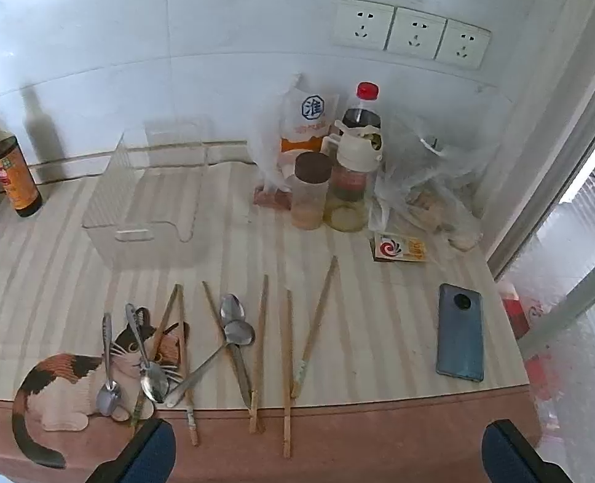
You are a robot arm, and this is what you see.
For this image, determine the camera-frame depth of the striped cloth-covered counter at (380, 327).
Its depth is about 19.1 inches.
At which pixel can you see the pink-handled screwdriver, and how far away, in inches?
I can't answer that: there isn't a pink-handled screwdriver in the photo.
